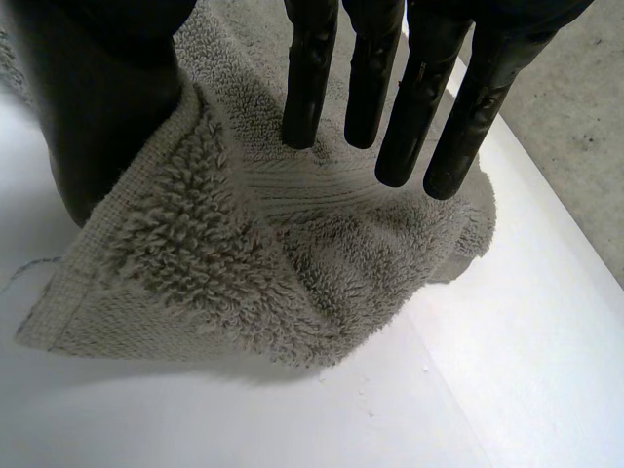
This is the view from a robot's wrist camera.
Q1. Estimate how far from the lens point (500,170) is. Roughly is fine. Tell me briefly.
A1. Estimated at 44 cm.

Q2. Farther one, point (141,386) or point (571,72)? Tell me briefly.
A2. Point (571,72) is the farther one.

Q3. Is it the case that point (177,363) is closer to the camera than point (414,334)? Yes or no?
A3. yes

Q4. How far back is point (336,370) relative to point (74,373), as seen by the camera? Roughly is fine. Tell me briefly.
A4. 4 cm farther.

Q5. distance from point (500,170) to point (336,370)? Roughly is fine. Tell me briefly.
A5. Somewhere around 39 cm.

